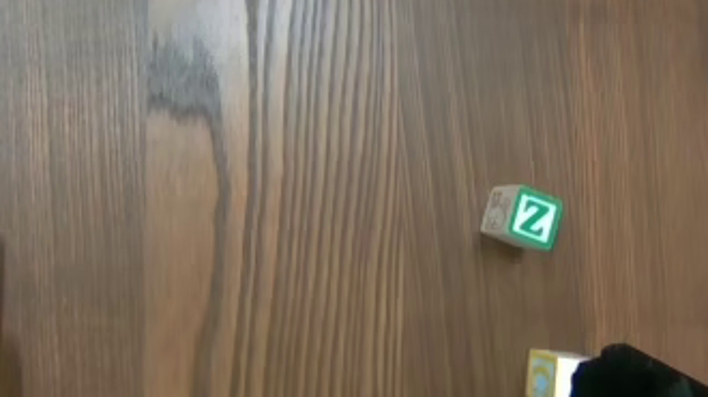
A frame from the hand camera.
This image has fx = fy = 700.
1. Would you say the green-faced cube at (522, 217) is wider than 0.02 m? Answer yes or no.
Yes
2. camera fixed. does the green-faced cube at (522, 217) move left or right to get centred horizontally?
Left
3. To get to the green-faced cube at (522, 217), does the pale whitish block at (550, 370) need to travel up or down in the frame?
Up
